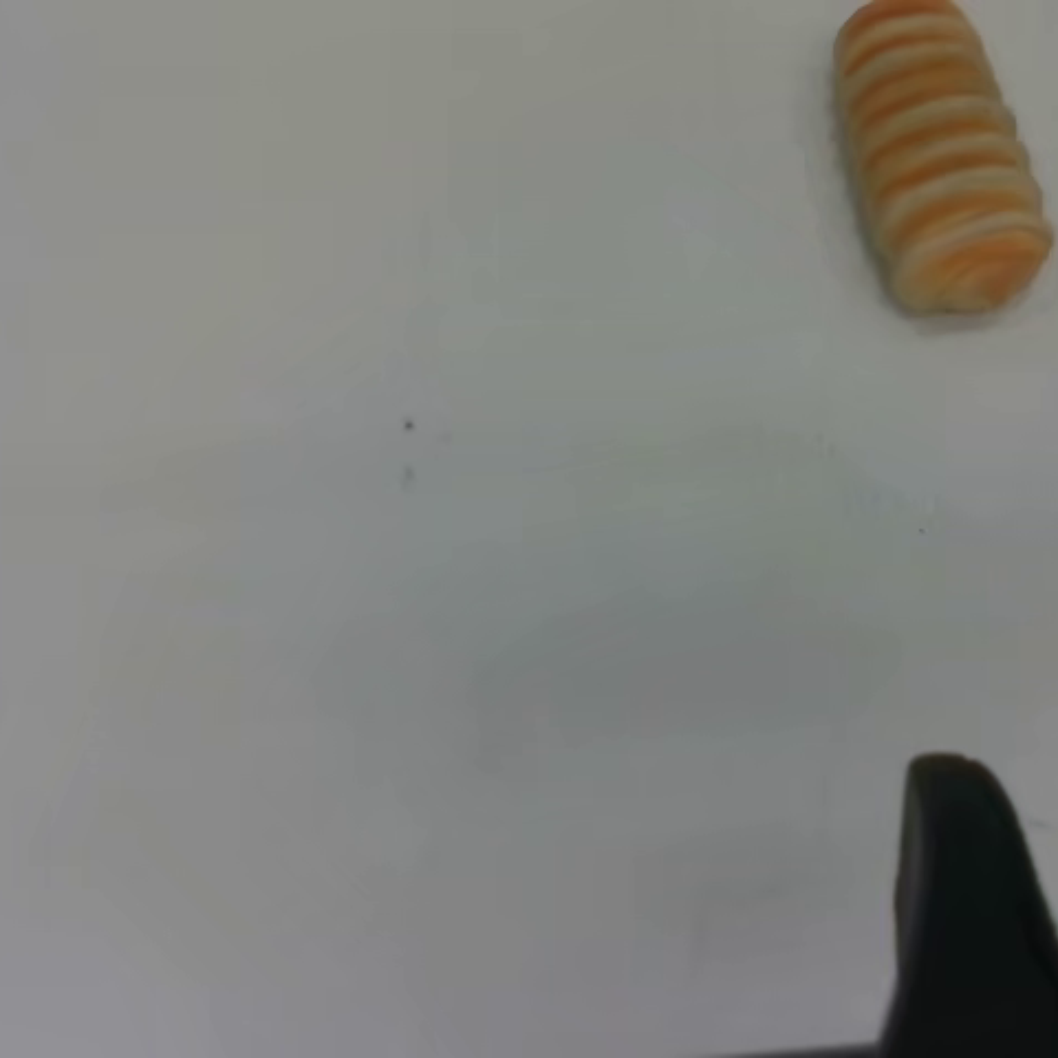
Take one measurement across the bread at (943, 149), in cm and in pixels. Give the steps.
Physical size ≈ 6.3 cm
Edges: (858, 182), (1015, 123)
Size in the image = √((1015 − 858)² + (182 − 123)²) = 168 px
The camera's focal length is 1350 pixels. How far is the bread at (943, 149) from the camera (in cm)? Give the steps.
Distance = focal length × physical size ÷ size in the image = 1350 × 6.3 ÷ 168 = 50.6 cm
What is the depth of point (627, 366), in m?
0.521
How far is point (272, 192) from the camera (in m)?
0.562
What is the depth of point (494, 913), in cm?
42.9
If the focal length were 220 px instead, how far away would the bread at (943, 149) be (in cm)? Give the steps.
Distance = focal length × physical size ÷ size in the image = 220 × 6.3 ÷ 168 = 8.2 cm
